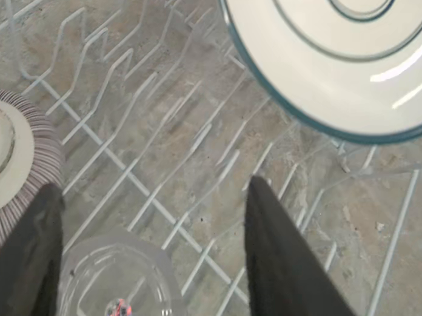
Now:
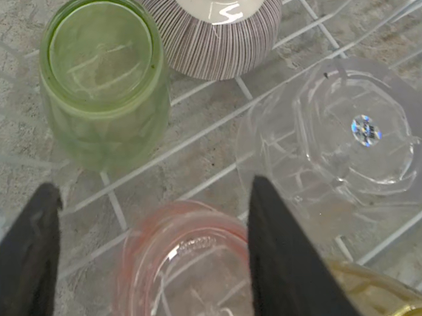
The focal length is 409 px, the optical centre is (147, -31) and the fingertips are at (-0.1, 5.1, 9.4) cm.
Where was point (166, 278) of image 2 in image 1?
out of view
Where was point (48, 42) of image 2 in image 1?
out of view
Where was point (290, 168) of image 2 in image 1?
out of view
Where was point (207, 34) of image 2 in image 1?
out of view
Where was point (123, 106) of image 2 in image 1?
out of view
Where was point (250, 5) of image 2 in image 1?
[11, 185]
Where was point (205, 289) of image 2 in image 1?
out of view
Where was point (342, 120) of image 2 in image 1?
[96, 311]
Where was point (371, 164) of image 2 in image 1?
out of view
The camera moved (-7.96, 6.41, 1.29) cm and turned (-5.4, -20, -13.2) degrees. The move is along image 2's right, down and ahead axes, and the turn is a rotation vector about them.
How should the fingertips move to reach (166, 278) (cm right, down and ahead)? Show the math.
Same point in image 1: out of view, so can't triangulate
Estimated depth ≈ 15.9 cm
Right of the camera ≈ 0.7 cm
Down from the camera ≈ 11.3 cm
From the fingertips = (right, down, depth) − fingertips = (0.7, 11.3, 15.9) − (-0.1, 5.1, 9.4) = (0.8, 6.2, 6.5) cm
Is that point where the fingertips would close? no
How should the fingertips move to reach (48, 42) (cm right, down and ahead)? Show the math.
Same point in image 1: out of view, so can't triangulate
Estimated depth ≈ 20.2 cm
Right of the camera ≈ -4.9 cm
Down from the camera ≈ 3.4 cm
From the fingertips = (right, down, depth) − fingertips = (-4.9, 3.4, 20.2) − (-0.1, 5.1, 9.4) = (-4.8, -1.7, 10.8) cm
Is that point where the fingertips would close? no
